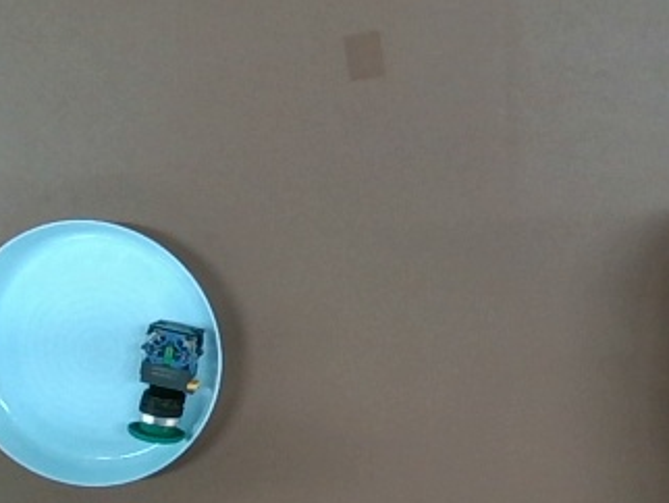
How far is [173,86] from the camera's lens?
550 millimetres

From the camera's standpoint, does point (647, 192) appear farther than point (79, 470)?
No

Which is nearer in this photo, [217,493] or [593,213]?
[593,213]

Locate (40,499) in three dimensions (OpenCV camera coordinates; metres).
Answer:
(-0.214, 0.181, 0.584)

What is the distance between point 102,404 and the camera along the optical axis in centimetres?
57.1

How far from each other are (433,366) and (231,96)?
0.228 meters

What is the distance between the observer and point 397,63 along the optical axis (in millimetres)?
535

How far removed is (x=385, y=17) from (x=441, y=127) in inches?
3.17

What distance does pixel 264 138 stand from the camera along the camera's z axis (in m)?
0.547

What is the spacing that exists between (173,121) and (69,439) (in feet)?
0.778

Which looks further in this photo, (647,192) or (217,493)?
(217,493)

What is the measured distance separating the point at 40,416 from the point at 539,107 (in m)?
0.408

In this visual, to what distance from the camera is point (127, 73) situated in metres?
0.552

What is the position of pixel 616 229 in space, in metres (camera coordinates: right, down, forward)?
(0.188, -0.014, 0.531)

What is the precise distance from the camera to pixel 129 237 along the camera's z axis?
548 millimetres

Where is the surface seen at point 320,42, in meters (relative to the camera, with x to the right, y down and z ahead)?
(-0.009, -0.137, 0.538)

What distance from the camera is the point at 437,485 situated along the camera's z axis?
0.556 metres

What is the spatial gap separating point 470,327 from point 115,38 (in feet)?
1.010

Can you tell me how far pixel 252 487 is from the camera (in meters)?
0.569

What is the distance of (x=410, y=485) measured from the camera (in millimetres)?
558

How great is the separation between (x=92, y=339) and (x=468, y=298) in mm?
263
